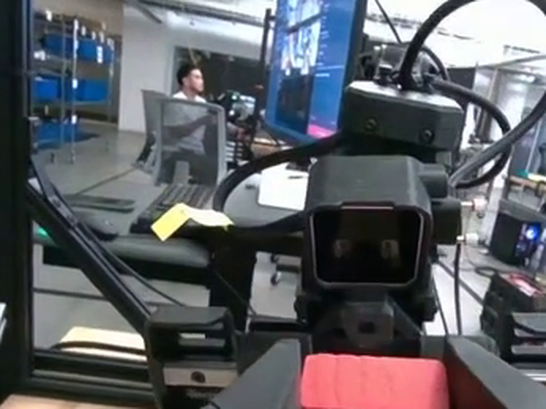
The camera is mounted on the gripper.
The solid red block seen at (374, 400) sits 10 mm from the gripper's fingertips.
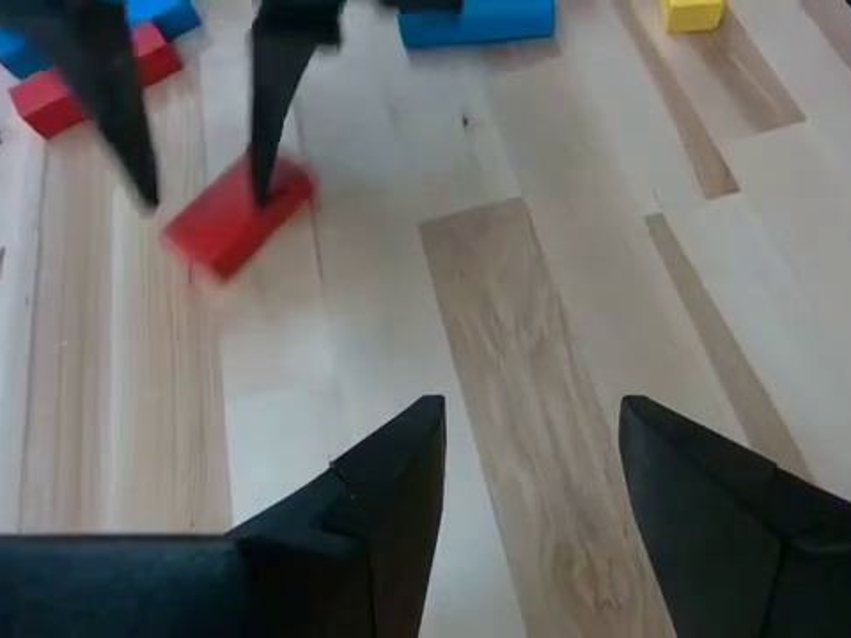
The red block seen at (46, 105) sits 297 mm from the gripper's fingertips.
